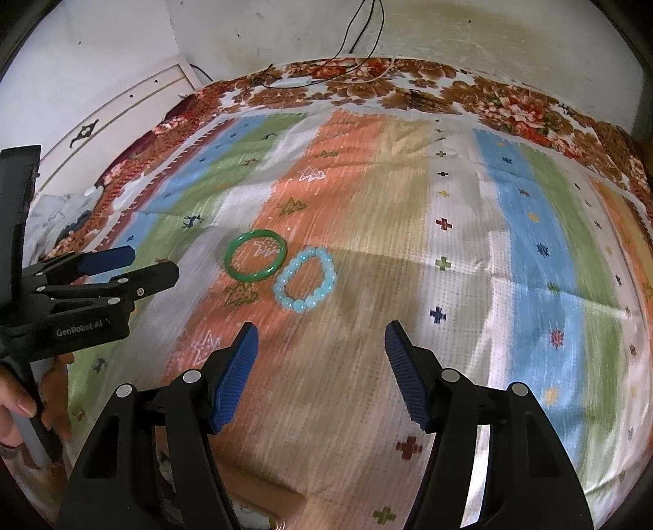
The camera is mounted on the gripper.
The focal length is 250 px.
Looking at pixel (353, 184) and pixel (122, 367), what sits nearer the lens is pixel (122, 367).
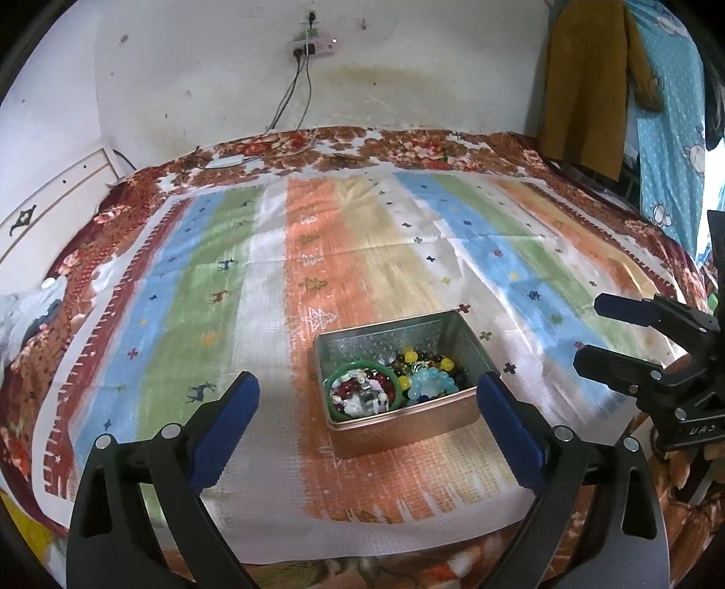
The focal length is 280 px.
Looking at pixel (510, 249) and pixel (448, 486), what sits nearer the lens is pixel (448, 486).
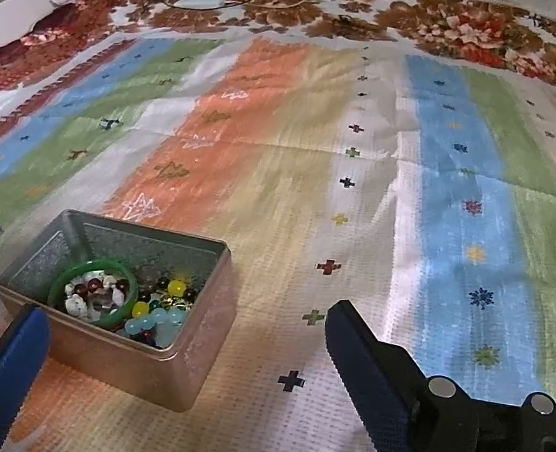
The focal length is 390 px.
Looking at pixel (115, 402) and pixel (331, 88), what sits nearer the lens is pixel (115, 402).
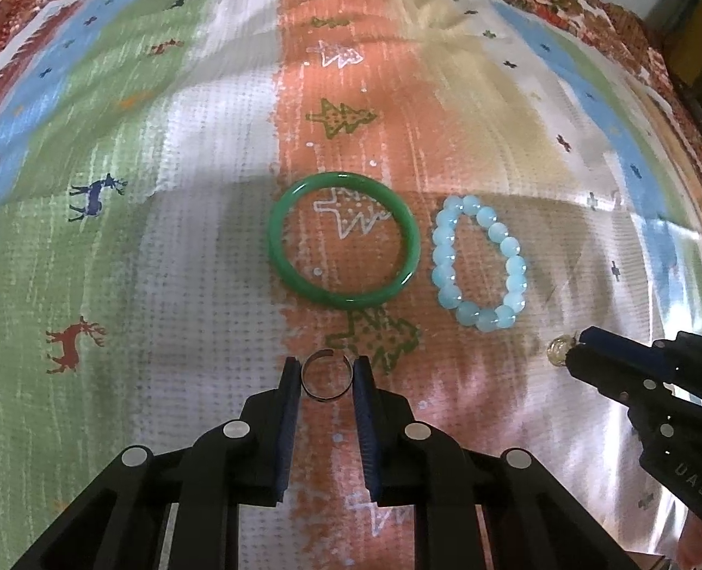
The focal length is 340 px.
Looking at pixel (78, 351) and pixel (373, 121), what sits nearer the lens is pixel (78, 351).
